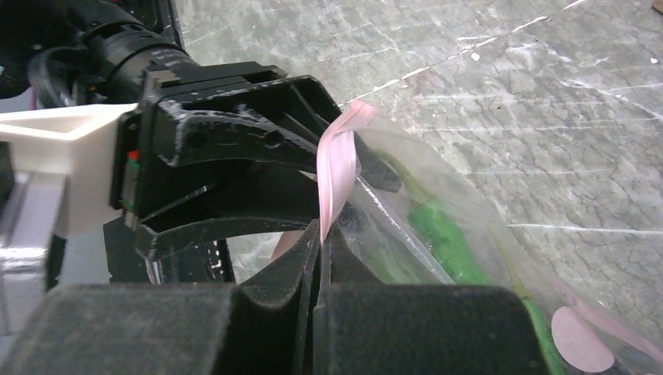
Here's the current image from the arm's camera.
In this photo, does point (291, 26) lie less than 21cm from the point the shot was taken from? Reply YES or NO. NO
So how far away from us is point (99, 51) in this picture, in cm? Roughly is fine. Approximately 16cm.
Could you tell me how far apart point (375, 52) and point (446, 129) really are, in cm? Roughly is fine. Just about 10cm.
Let me know the depth of point (582, 335). Answer in cm. Roughly is fine. Roughly 22cm.
From the camera's viewpoint, is point (446, 129) closer in than point (25, 70)? Reply YES or NO. NO
